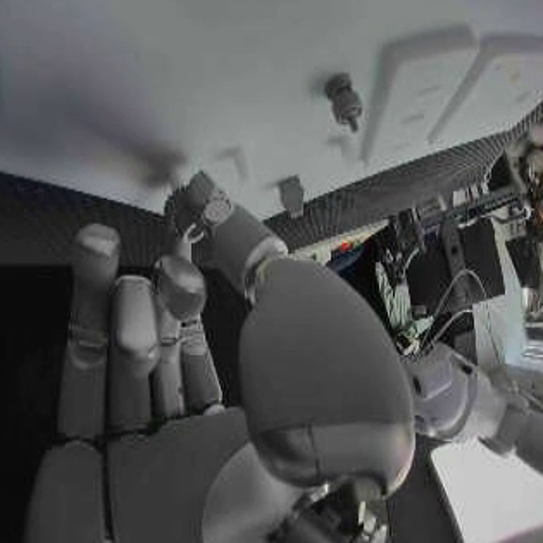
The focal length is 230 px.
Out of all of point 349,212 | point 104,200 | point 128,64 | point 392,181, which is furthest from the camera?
point 349,212

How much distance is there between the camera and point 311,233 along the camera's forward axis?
1.616ft

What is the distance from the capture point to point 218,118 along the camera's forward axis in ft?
0.31

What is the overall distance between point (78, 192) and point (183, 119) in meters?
0.07

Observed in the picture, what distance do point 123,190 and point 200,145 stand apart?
52 millimetres

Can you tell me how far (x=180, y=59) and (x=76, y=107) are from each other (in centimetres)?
3.9

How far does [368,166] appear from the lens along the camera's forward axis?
21.2cm

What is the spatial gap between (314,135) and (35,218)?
18.1 cm

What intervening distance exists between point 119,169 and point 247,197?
0.12 m

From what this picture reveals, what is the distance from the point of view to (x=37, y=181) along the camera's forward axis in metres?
0.07

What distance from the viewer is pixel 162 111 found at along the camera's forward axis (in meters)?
0.08

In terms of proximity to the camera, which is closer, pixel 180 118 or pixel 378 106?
pixel 180 118

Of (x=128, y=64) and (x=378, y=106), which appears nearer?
(x=128, y=64)

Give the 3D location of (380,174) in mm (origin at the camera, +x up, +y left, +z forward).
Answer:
(91, -133, 259)

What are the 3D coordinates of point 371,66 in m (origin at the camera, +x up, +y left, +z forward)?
(0.075, -0.050, 0.089)

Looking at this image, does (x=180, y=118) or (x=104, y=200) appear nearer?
(x=180, y=118)

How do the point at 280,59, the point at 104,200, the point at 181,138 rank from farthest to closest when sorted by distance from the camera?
the point at 104,200 > the point at 181,138 > the point at 280,59

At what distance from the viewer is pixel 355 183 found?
0.876 ft

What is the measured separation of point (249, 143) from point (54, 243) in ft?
0.54

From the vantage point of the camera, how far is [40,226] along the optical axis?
0.332ft

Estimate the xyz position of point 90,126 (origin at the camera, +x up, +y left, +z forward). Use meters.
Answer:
(0.046, 0.067, 0.064)

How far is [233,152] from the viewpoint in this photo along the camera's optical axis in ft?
0.41

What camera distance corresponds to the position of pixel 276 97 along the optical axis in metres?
0.09
